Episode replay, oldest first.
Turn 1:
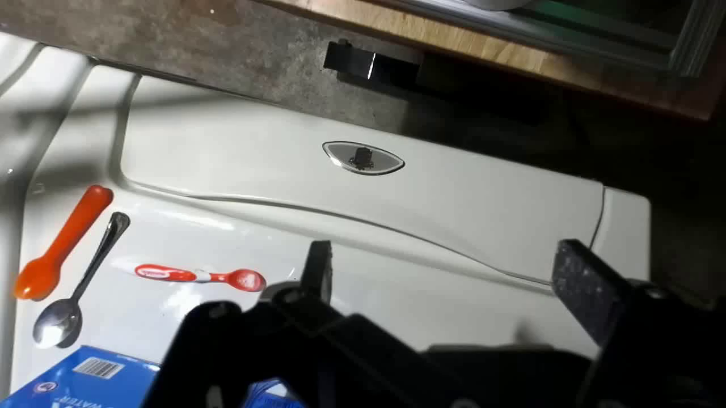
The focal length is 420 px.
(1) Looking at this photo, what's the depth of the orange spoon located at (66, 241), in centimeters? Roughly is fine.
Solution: 46cm
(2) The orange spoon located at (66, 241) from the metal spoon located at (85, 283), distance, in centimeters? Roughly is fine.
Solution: 5cm
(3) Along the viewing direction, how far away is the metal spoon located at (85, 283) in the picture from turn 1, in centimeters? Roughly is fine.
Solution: 47cm
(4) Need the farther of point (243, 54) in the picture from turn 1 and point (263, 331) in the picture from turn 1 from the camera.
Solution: point (243, 54) in the picture from turn 1
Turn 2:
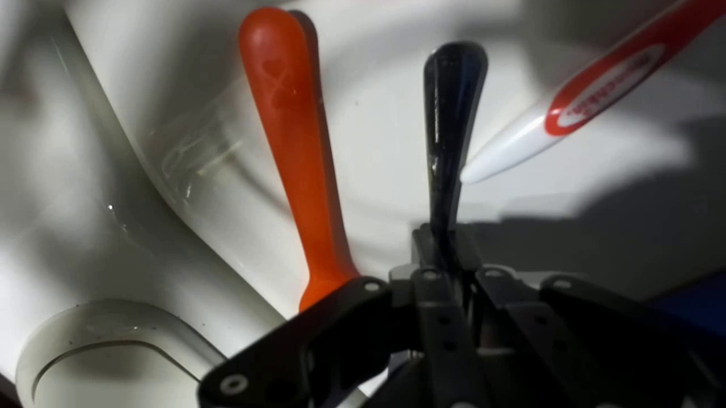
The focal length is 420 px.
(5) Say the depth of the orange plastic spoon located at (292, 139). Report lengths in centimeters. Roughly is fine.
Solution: 15cm
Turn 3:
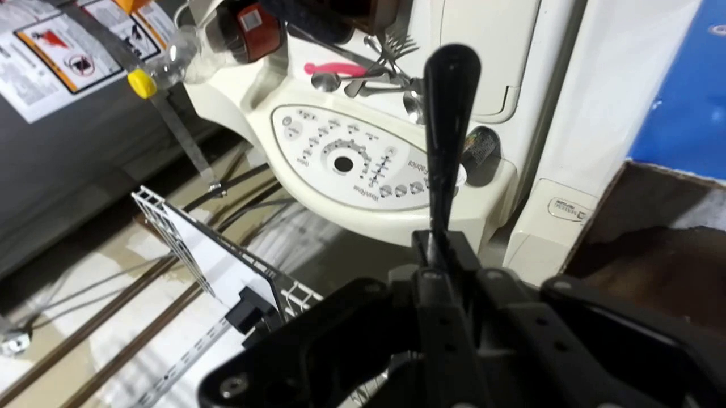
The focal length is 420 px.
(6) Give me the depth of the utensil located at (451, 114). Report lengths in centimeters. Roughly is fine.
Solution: 15cm
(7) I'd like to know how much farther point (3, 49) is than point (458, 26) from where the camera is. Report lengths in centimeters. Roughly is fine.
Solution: 26cm
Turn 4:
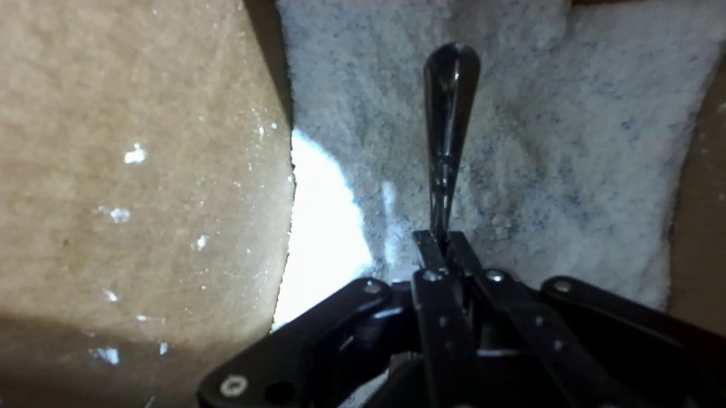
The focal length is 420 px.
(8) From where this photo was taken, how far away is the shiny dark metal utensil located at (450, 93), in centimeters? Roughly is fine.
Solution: 15cm
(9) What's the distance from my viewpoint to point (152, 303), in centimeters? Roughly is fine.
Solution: 12cm
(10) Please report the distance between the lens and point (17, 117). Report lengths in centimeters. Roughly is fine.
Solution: 7cm
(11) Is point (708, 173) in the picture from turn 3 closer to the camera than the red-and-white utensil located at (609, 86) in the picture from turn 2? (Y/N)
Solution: N
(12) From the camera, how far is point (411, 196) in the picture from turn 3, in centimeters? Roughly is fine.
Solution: 57cm
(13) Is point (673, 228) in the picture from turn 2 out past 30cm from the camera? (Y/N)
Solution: N
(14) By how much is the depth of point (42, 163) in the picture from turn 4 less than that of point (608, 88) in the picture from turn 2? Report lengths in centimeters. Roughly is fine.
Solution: 5cm
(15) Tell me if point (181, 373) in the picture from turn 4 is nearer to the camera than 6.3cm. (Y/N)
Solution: N
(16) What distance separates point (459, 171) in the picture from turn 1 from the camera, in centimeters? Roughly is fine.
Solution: 47cm
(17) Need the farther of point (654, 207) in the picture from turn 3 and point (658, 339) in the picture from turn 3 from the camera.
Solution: point (654, 207) in the picture from turn 3
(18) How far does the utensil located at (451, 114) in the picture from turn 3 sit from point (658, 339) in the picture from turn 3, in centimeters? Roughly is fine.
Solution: 9cm
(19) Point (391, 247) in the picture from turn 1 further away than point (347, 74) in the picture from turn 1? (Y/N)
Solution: N
